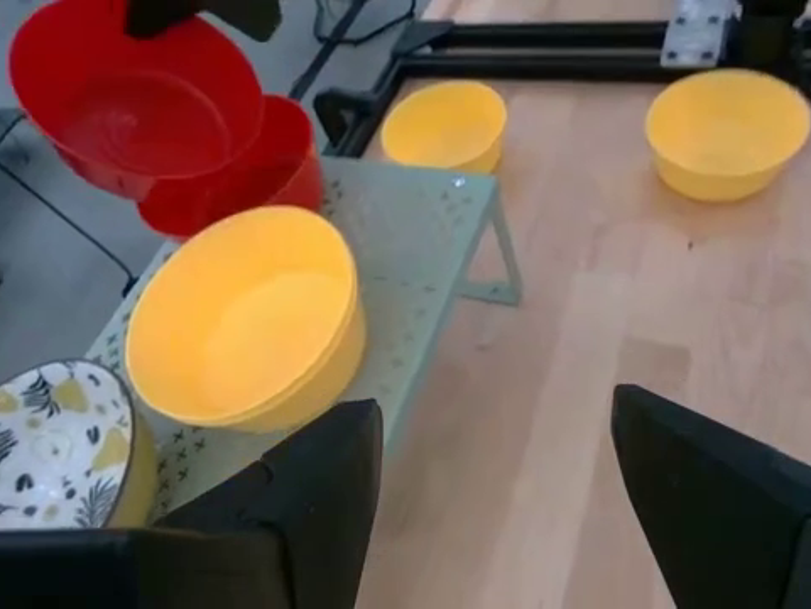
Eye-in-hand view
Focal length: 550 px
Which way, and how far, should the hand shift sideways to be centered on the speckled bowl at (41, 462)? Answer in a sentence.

The horizontal offset in the image from the tool tip to the speckled bowl at (41, 462) is 21.7 centimeters to the left.

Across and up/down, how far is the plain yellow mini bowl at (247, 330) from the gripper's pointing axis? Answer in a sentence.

The in-plane displacement from the gripper axis to the plain yellow mini bowl at (247, 330) amounts to 11.6 centimeters to the left and 5.5 centimeters down.

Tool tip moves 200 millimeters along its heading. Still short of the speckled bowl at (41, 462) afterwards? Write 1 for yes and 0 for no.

0

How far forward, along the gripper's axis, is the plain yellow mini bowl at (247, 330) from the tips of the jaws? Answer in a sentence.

Only counting the approach direction, the plain yellow mini bowl at (247, 330) is forward of the fingertip plane by 17.6 centimeters.

